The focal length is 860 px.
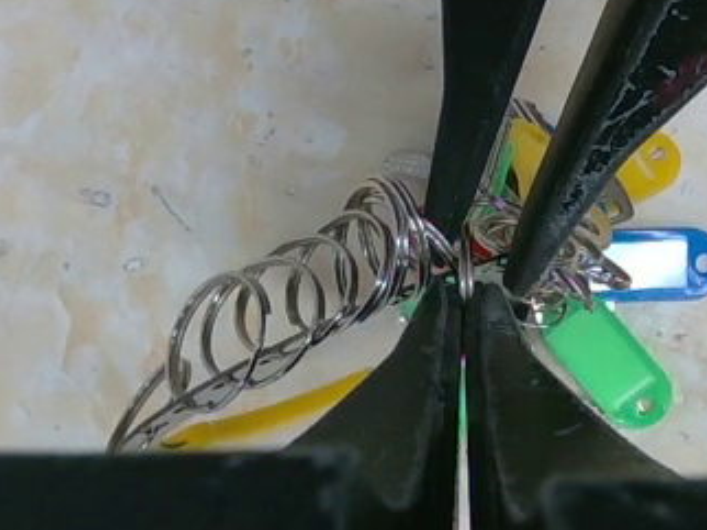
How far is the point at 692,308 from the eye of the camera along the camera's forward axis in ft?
0.84

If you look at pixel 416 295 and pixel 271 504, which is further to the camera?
pixel 416 295

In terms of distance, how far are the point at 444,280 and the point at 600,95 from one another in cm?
4.3

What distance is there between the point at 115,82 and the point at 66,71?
1.7 centimetres

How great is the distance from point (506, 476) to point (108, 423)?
24.0 centimetres

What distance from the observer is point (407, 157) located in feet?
0.87

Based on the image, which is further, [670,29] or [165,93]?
[165,93]

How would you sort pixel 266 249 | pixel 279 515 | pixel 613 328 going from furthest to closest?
pixel 266 249, pixel 613 328, pixel 279 515

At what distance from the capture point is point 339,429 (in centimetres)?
9.1

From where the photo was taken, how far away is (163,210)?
0.29 meters

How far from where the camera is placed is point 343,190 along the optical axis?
10.77 inches

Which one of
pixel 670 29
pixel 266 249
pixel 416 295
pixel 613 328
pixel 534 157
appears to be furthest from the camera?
pixel 266 249

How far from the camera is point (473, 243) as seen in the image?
15.3 cm

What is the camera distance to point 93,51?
0.941ft

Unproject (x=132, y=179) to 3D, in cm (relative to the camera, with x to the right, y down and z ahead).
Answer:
(-7.1, -2.8, 28.7)

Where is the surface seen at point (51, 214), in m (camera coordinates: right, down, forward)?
(-0.098, -0.017, 0.293)

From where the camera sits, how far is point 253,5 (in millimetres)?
275

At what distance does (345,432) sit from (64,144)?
228mm

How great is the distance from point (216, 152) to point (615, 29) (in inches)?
7.15

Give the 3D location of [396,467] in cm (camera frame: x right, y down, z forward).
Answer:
(0.4, 1.8, 8.0)

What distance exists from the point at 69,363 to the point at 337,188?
106mm

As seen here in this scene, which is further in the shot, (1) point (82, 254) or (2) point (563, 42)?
(1) point (82, 254)

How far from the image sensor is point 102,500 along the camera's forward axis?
0.120ft
